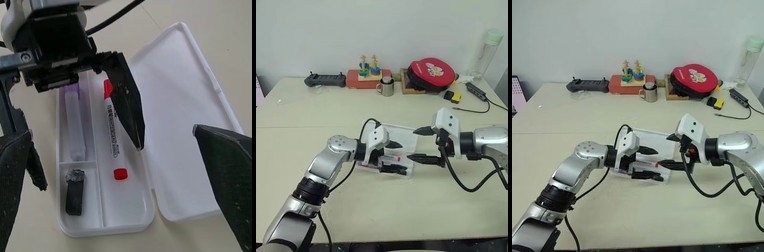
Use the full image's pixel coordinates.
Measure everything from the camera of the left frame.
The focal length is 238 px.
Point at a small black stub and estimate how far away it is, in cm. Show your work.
Location: (74, 195)
Opposite edges: (75, 169), (75, 215)
Size in pixels = 215 - 169 = 46 px
Real size ≈ 4.1 cm
Distance = focal length · real size / size in pixels = 238 · 4.1 / 46 = 21.2 cm
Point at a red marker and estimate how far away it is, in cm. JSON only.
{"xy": [111, 129], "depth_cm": 26.7}
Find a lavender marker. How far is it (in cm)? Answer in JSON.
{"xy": [74, 123], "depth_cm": 25.5}
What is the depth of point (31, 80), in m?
0.180
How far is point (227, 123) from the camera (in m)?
0.170
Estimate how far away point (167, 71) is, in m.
0.228
